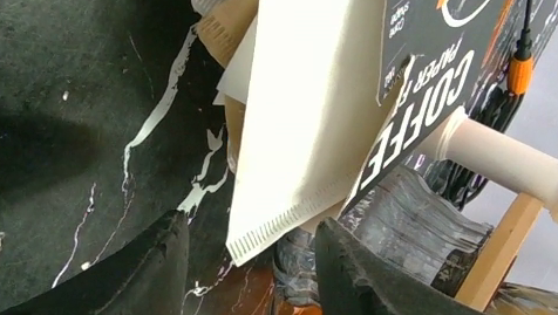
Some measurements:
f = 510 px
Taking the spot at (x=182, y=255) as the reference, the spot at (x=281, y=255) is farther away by 11.2 cm.
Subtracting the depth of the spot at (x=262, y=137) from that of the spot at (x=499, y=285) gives 8.7 cm.
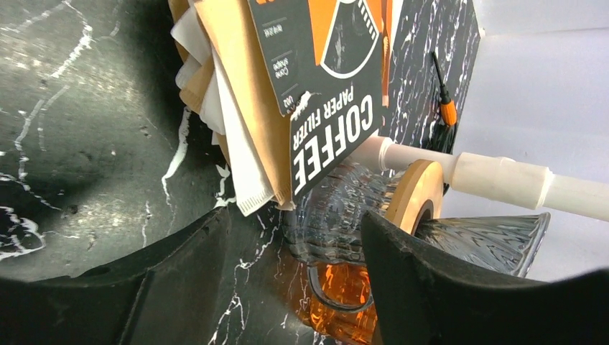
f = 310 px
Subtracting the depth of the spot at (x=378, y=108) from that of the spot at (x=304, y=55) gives -9.4 cm.
